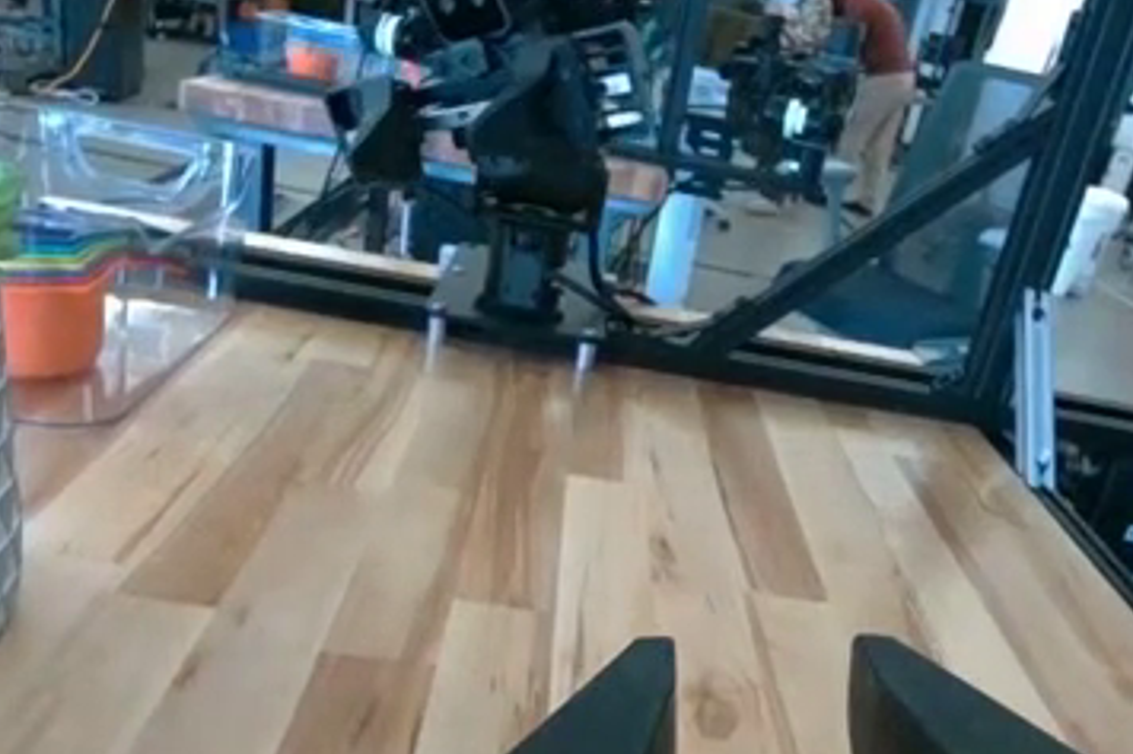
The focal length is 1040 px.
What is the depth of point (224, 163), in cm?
68.0
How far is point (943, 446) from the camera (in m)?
0.748
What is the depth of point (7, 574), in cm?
35.3
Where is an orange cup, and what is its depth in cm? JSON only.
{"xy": [49, 310], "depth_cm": 52.6}
